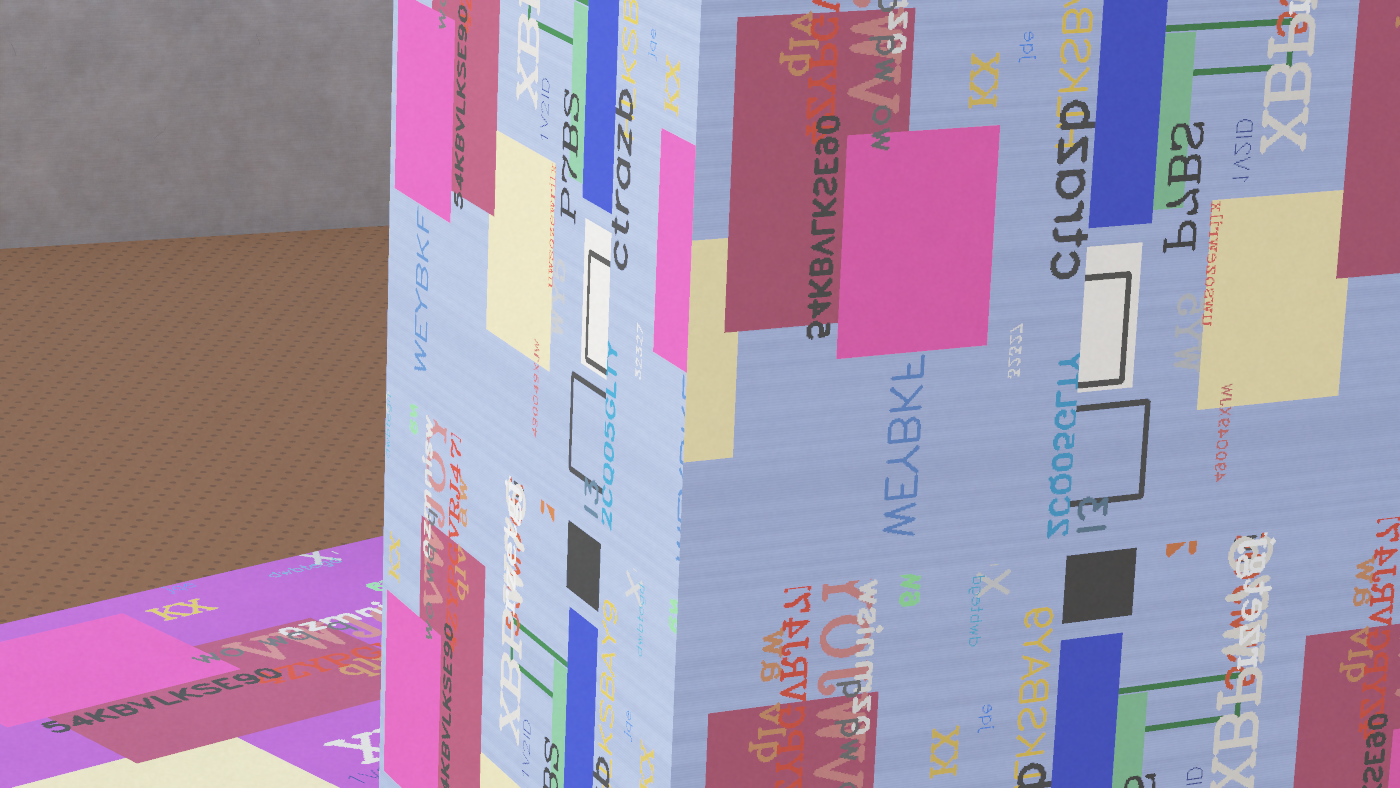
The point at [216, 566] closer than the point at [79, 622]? no
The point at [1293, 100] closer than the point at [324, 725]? yes
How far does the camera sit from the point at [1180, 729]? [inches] ~12.9 inches
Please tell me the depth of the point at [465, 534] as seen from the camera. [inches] ~13.4 inches
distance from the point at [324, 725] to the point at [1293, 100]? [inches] ~10.5 inches
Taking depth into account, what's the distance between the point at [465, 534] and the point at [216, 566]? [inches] ~92.9 inches
